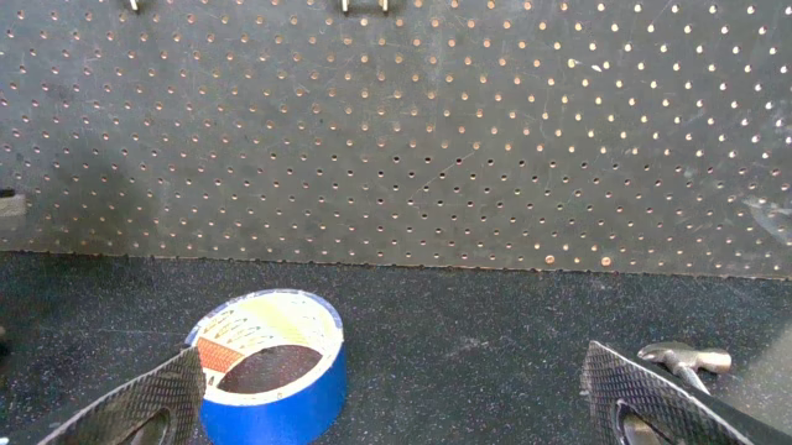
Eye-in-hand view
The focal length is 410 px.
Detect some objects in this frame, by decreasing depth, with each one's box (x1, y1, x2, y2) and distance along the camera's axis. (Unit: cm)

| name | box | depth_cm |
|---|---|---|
| metal hammer | [637, 341, 731, 394] | 27.9 |
| blue tape roll | [187, 289, 346, 445] | 21.8 |

